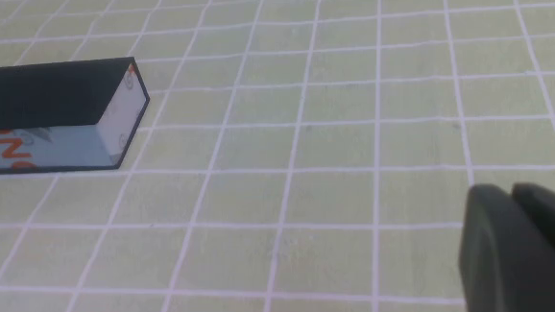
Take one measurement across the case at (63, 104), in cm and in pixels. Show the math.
Real span ≈ 7.3 cm
Opposite edges: (62, 63), (67, 170)
Span in pixels = √((67 − 62)² + (170 − 63)²) = 107 px
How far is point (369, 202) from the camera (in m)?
0.311
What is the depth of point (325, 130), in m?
0.360
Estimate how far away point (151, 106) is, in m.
0.409
